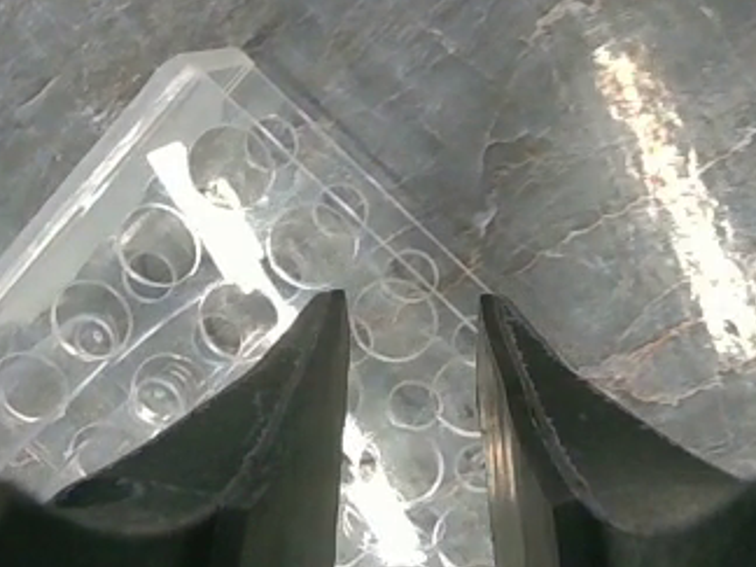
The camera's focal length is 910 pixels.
<question>The rack at (150, 278) sits on which side of the fingers, left or right? Reply in plain English.</question>
<answer>Left, judging by the image.</answer>
<question>What distance along the pointing axis separates the jaws from the rack at (150, 278)? (Unit: cm) Reply in plain English.</question>
<answer>It's 3.0 centimeters.</answer>
